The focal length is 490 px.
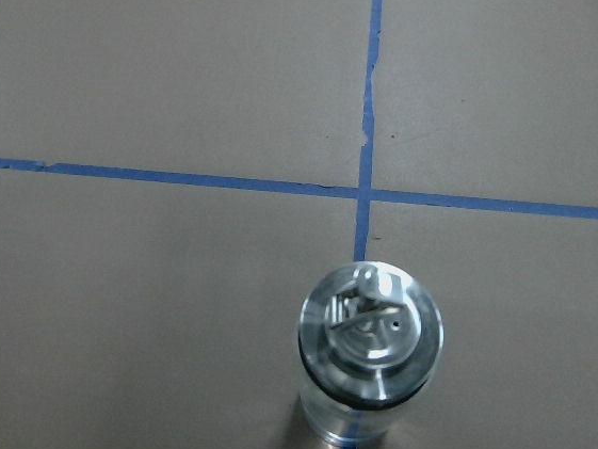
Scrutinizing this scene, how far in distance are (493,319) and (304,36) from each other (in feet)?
0.99

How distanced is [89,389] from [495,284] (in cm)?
29.1

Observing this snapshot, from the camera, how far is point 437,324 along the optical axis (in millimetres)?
180

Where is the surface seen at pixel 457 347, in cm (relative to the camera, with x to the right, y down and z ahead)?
(10.8, 8.4, 33.9)

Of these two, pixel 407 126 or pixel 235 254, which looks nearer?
pixel 235 254

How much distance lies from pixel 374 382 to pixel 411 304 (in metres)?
0.03

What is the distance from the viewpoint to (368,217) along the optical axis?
15.07 inches

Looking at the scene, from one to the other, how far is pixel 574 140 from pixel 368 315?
33.0 cm

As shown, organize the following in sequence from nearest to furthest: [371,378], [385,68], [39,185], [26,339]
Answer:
1. [371,378]
2. [26,339]
3. [39,185]
4. [385,68]

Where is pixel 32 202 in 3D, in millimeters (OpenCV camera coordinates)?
(-214, -18, 393)

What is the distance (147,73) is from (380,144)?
0.731ft

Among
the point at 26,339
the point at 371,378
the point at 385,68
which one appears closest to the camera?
the point at 371,378

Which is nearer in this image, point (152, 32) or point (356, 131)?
point (356, 131)

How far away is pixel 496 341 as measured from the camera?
0.34 metres

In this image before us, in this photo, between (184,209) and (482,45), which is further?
(482,45)

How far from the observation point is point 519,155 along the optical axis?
1.329ft

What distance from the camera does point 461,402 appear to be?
1.061 ft

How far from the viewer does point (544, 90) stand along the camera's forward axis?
0.43 m

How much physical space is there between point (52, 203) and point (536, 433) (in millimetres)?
386

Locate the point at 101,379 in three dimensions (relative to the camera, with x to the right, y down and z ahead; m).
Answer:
(-0.133, 0.104, 0.333)

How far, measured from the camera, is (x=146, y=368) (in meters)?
0.34

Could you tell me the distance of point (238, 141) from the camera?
0.42 metres

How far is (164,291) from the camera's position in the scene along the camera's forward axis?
14.13 inches
